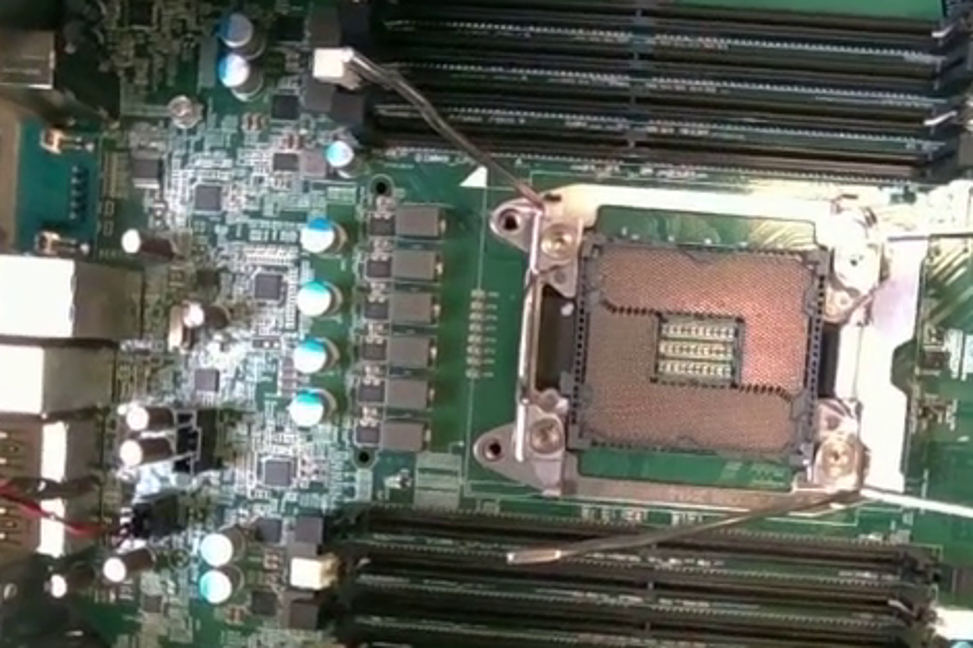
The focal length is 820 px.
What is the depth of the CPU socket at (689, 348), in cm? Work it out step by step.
Real span ≈ 8.7 cm
Edge pixels: (522, 336), (889, 363)
Span in the image = √((889 - 522)² + (363 - 336)²) = 368 px
Distance from the camera = focal length · real span / span in the image = 820 · 8.7 / 368 = 19.4 cm
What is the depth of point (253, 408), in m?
0.20
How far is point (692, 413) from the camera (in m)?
0.20
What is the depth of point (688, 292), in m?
0.20
